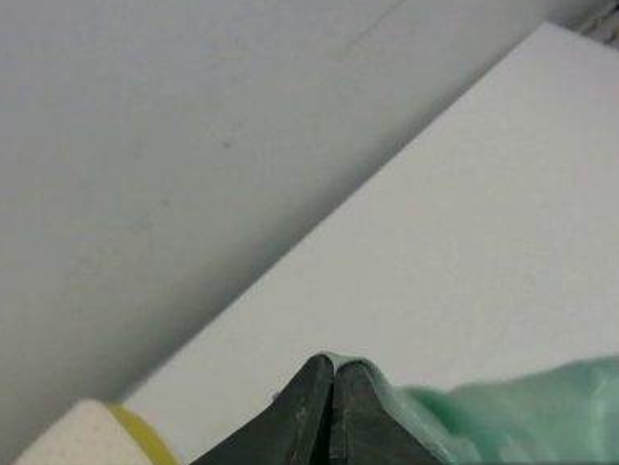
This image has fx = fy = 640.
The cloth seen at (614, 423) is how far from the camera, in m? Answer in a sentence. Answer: The z-distance from the camera to the cloth seen at (614, 423) is 0.431 meters.
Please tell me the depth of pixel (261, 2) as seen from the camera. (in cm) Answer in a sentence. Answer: Pixel (261, 2) appears at a camera distance of 52.7 centimeters.
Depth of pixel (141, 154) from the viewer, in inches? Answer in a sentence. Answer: Relative to the camera, pixel (141, 154) sits at a depth of 21.2 inches.
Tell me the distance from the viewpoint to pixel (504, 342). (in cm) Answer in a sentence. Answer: The camera sees pixel (504, 342) at a depth of 52.0 centimeters.
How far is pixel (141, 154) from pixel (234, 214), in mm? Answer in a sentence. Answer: Pixel (141, 154) and pixel (234, 214) are 118 millimeters apart.
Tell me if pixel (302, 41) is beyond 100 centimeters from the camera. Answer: No
